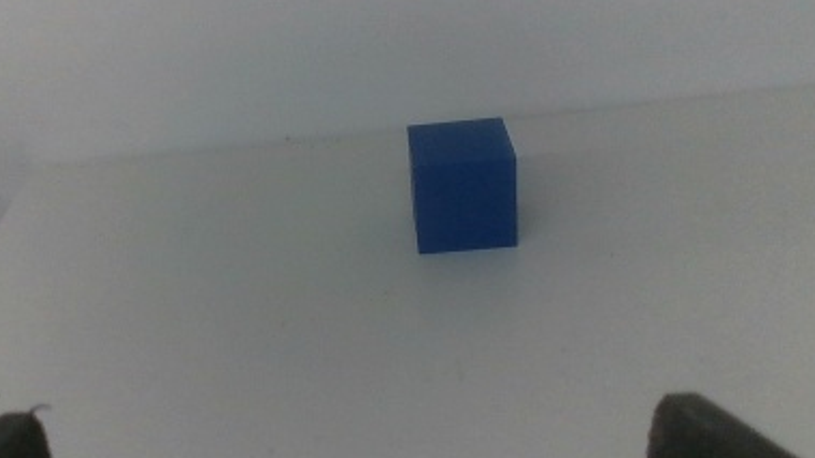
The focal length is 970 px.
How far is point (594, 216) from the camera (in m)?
0.530
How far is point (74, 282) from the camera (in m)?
0.536
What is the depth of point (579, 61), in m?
0.630
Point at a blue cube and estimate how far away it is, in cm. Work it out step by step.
Location: (463, 181)
Opposite edges: (459, 123), (470, 248)
Size in pixels = sqrt((470 - 459)**2 + (248 - 123)**2) = 125 px
True size ~ 6.6 cm
Depth = focal length * true size / size in pixels = 970 * 6.6 / 125 = 51.2 cm
